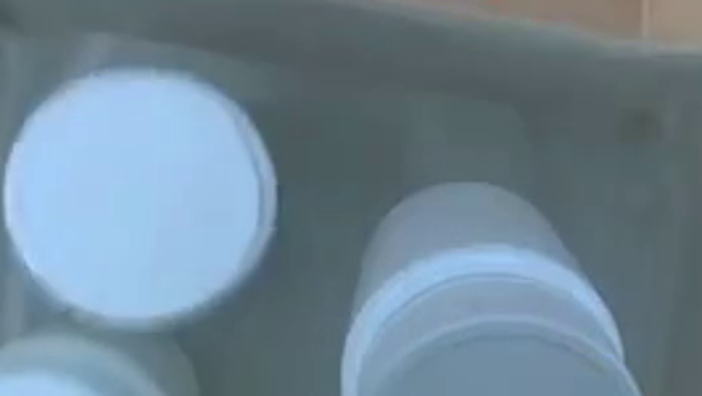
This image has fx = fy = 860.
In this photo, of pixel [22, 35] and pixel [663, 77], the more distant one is pixel [22, 35].
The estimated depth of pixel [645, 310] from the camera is 20.1 cm.
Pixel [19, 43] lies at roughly 19.5 cm from the camera.
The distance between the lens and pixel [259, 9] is 18.1 cm.
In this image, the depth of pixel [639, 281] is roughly 20.1 cm.
